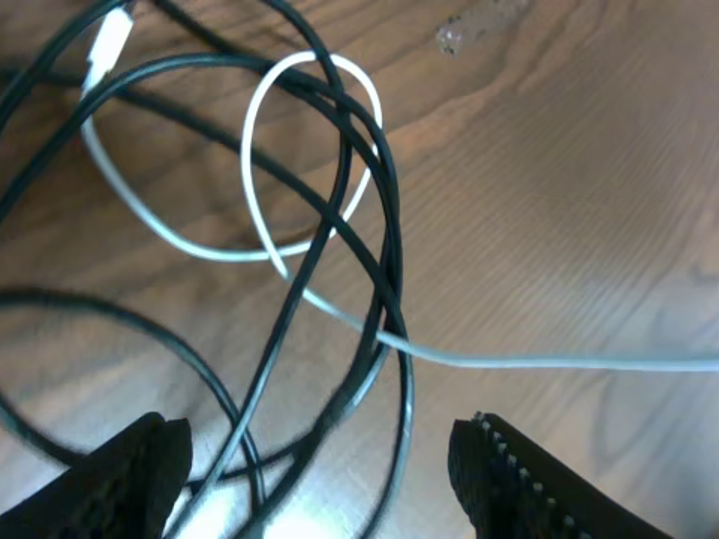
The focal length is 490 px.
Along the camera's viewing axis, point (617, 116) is 33.8 centimetres out.
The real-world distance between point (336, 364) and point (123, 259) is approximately 9.5 centimetres.
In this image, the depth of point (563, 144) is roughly 30.3 centimetres.
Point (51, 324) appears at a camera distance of 14.9 centimetres.
